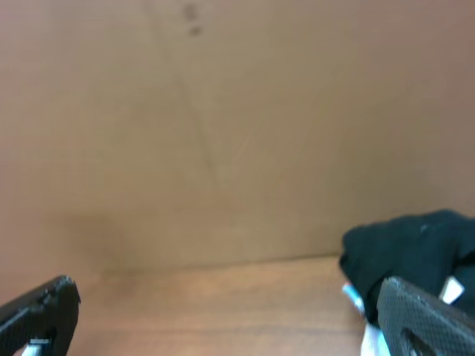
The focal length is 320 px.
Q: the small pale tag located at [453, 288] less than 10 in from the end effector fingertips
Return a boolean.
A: False
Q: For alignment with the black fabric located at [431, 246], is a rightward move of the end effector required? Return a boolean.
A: True
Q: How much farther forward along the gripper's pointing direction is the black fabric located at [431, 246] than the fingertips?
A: Roughly 25.0 cm
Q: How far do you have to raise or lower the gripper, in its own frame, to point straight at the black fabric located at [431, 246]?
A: Down by 16.9 cm
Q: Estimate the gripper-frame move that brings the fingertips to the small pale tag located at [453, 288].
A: Right by 25.2 cm; down by 19.1 cm; forward by 20.2 cm
